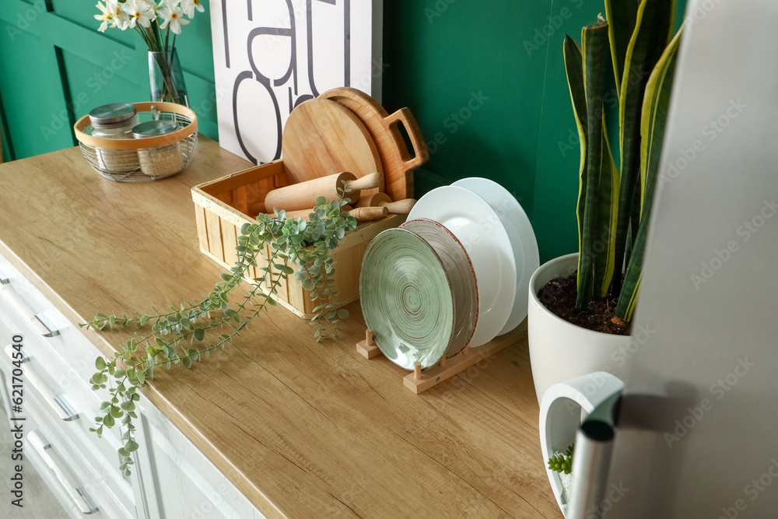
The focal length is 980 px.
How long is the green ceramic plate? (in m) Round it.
0.2 metres
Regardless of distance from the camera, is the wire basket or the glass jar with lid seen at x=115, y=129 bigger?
the wire basket
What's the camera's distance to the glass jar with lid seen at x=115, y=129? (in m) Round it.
1.9 metres
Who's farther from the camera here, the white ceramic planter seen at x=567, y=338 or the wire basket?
the wire basket
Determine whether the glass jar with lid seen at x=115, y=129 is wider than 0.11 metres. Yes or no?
no
